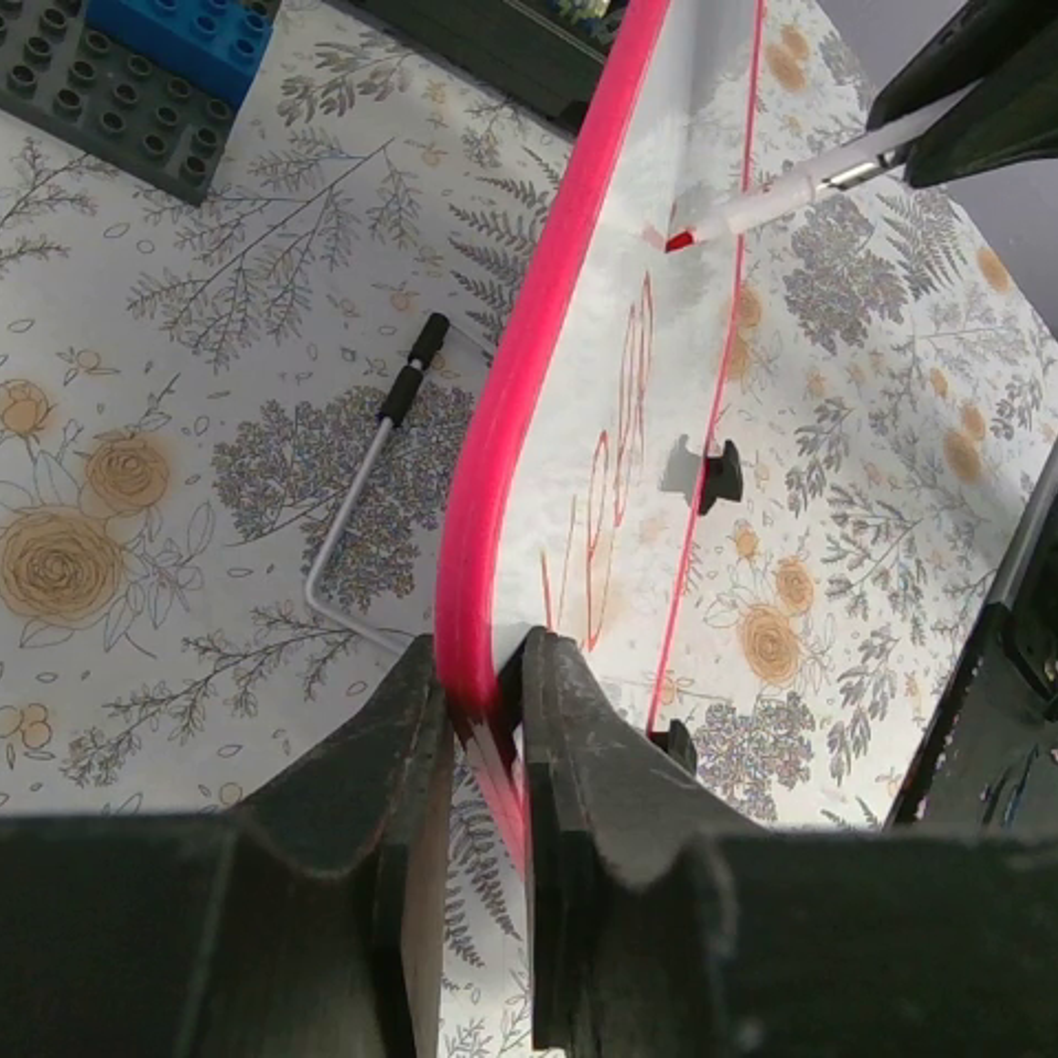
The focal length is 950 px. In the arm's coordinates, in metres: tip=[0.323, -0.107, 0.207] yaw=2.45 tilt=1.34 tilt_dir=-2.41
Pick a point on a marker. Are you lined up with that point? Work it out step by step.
Marker: at (854, 164)
Where the gripper would land if it went straight down: (191, 811)
Error right in the picture ≈ 0.077 m
Error up in the picture ≈ 0.121 m
Picture right, in the arm's axes = (cos(yaw), sin(yaw)) = (cos(2.45), sin(2.45)) = (-0.770, 0.638)
Picture up, in the arm's axes = (-sin(yaw), cos(yaw)) = (-0.638, -0.770)
Move = error right · picture right + error up · picture up = 0.077 · (-0.770, 0.638) + 0.121 · (-0.638, -0.770) = (-0.136, -0.044) m
Goal = tip + move = (0.323, -0.107) + (-0.136, -0.044) = (0.187, -0.151) m
Length of the move = √((-0.136)² + (-0.044)²) = 0.143 m
Lined up (within 0.02 m)? 0.143 ≥ 0.02, so no
